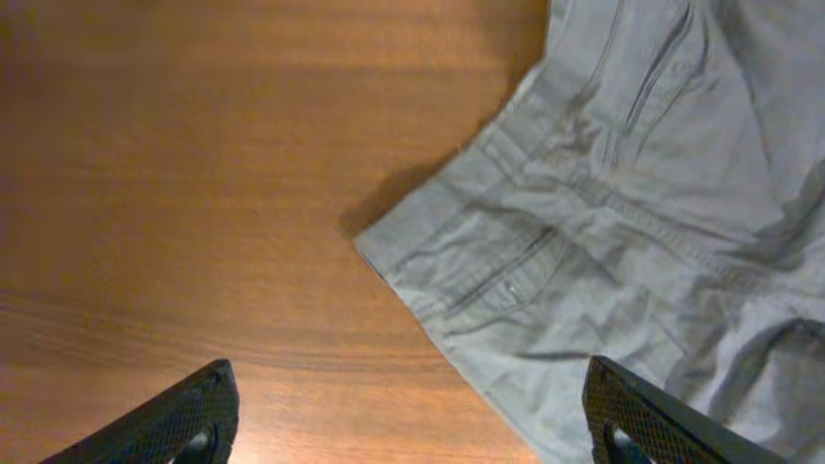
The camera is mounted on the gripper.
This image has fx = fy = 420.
1. How far do the fingertips need to slide left or right to match up with the grey-olive shorts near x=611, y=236?
Right by 0.166 m.
2. tcp to the grey-olive shorts along the approach axis, how far
~0.243 m.
